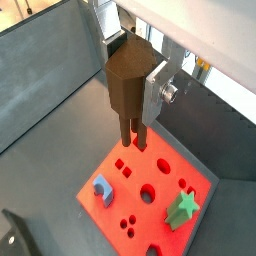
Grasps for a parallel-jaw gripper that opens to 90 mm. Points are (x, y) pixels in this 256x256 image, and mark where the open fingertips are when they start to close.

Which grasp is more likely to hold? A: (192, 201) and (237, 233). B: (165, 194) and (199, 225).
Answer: B

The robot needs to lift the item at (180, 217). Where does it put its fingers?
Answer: [[173, 190], [193, 226]]

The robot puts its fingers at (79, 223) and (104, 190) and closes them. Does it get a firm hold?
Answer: No

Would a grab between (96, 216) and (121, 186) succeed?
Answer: Yes

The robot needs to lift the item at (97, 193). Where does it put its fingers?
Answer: [[97, 200], [111, 182]]

